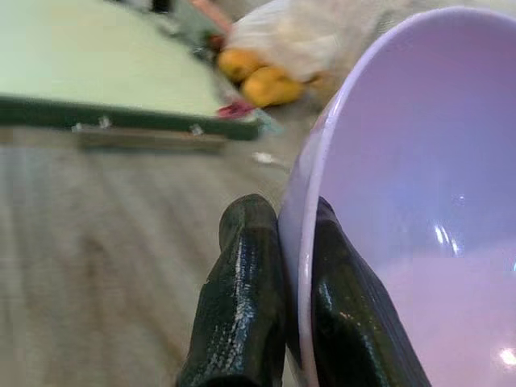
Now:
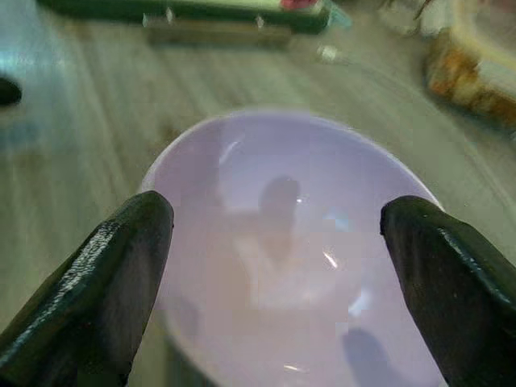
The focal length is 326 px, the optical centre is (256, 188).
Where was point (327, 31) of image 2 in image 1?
[260, 137]
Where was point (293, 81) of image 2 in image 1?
[227, 185]
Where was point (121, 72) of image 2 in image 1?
[43, 178]
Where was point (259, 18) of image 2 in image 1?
[195, 125]
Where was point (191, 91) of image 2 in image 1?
[120, 197]
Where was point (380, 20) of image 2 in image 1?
[307, 128]
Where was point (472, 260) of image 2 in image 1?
on the gripper
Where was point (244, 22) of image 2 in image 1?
[179, 129]
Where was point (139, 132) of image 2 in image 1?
[54, 245]
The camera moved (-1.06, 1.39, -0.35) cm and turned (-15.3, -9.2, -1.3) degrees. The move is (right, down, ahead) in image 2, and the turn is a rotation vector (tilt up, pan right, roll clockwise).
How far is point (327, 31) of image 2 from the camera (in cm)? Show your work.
Match in image 1: (260, 137)
Lens distortion: small
With the camera's turn undone = (260, 137) rotated by (15.3, 9.2, 1.3) degrees = (318, 40)
Parallax in x = 318 - 327 = -9 px, too small to triangulate
Depth by eye: about 36.7 cm
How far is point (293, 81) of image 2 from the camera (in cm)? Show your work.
Match in image 1: (227, 185)
Lens distortion: small
With the camera's turn undone = (227, 185) rotated by (15.3, 9.2, 1.3) degrees = (281, 95)
Parallax in y = 95 - 81 = 14 px
Pixels from centre = 95 - 188 = -93 px
Depth = (focal length * move down - pixels from centre * move ahead) / parallax = (326 * 1.39 - (-93) * (-0.35)) / 14 = (453.14 - 32.55) / 14 = 420.59 / 14 = 30.0 cm
